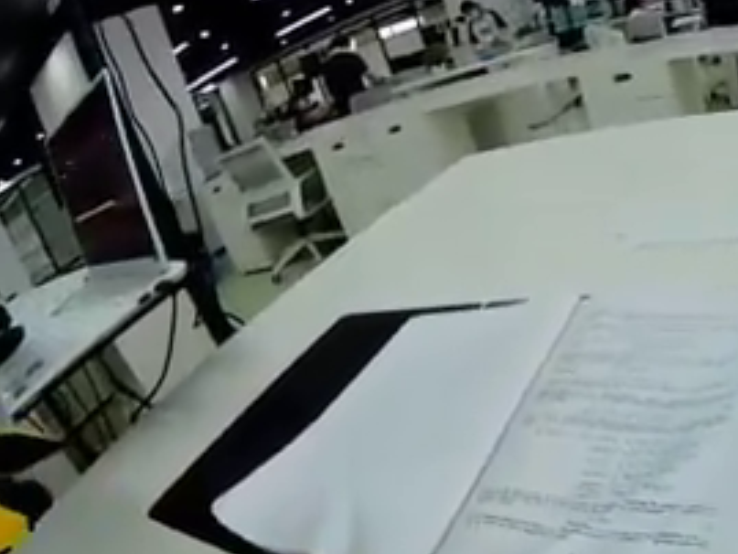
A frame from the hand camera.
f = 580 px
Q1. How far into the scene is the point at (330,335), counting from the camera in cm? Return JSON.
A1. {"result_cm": 63.1}

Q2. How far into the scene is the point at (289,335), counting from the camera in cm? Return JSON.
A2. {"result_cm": 68.4}

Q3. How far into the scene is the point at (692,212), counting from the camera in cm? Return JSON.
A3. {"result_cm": 56.1}

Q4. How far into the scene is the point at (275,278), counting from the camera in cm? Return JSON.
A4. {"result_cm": 353.4}

